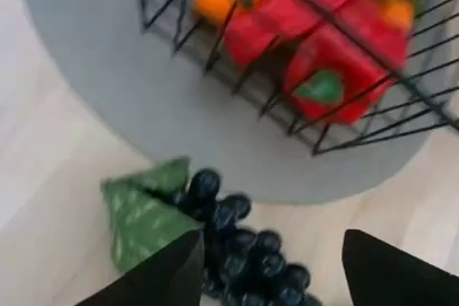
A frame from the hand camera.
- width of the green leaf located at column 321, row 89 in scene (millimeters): 26
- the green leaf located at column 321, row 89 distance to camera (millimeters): 250
